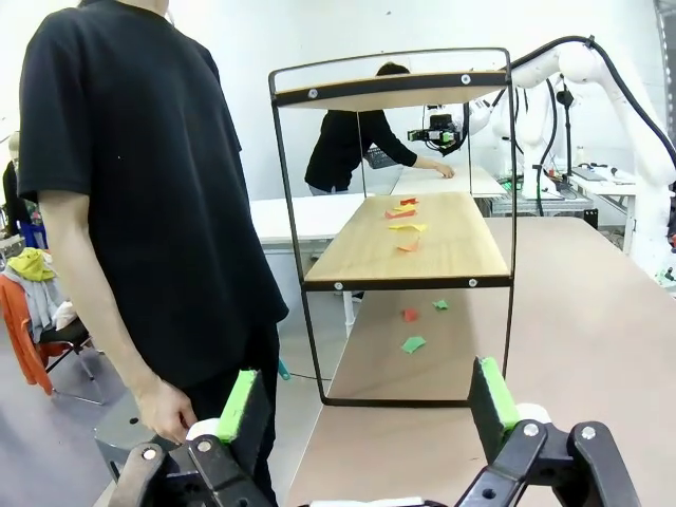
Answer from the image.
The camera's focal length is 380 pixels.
viewer distance to the shelf seen at (407,238):
46 centimeters
depth reading for the spot at pixel (99,95):
38 centimeters
depth to the spot at pixel (191,268):
51 centimeters
nearest pick (the spot at pixel (620,372), the spot at pixel (250,123)):
The spot at pixel (620,372)
the spot at pixel (393,116) distance from viewpoint:
327 centimeters
the spot at pixel (104,105) observed depth:
38 centimeters
the spot at pixel (252,273) z-depth:
64 centimeters
